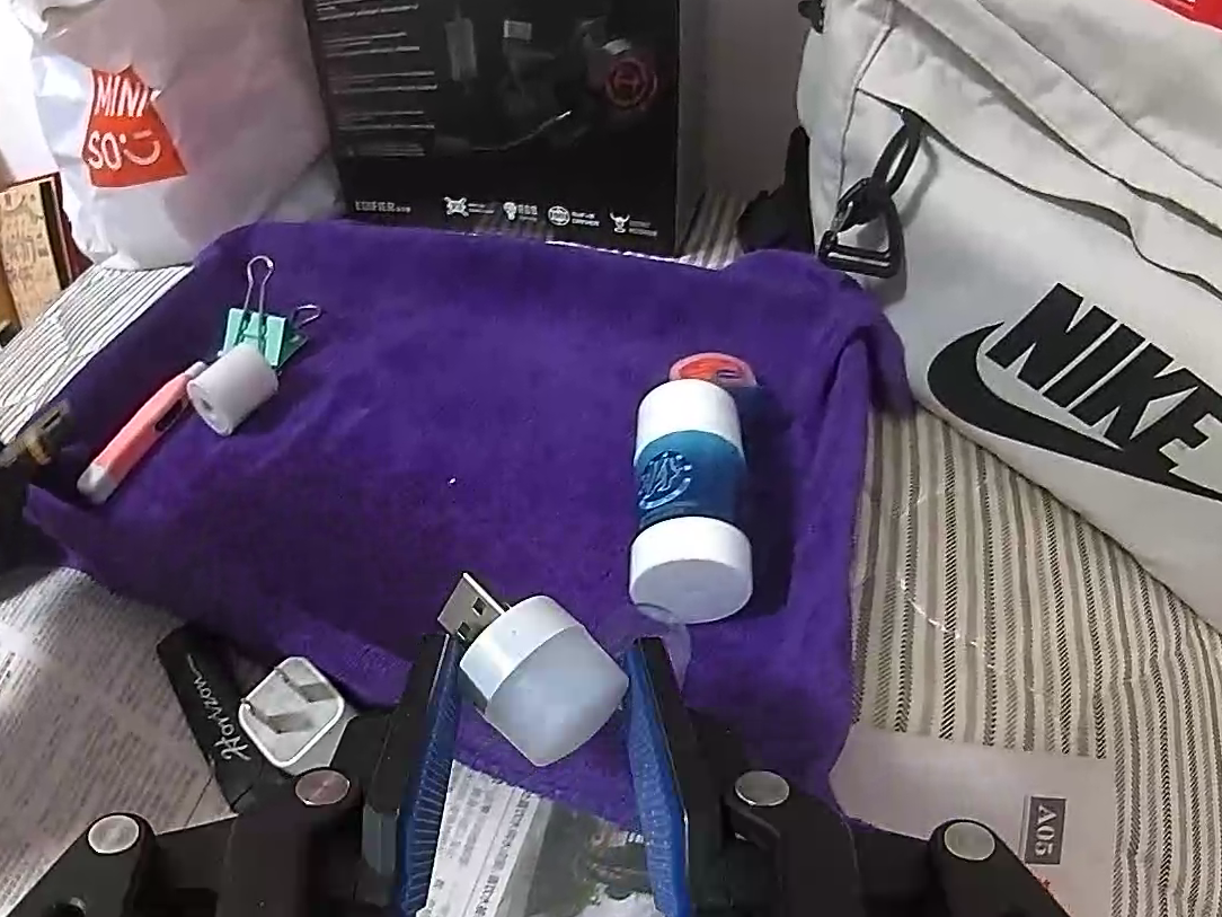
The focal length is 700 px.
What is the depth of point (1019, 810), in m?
0.15
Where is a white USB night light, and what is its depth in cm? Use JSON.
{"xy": [546, 681], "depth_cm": 10.9}
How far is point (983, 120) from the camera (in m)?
0.19
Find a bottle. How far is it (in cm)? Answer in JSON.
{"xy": [689, 490], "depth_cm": 19.8}
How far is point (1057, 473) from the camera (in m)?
0.21
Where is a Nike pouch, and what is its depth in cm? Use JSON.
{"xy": [1113, 275], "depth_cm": 16.4}
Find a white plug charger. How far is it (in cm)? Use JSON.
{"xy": [298, 710], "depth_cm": 17.2}
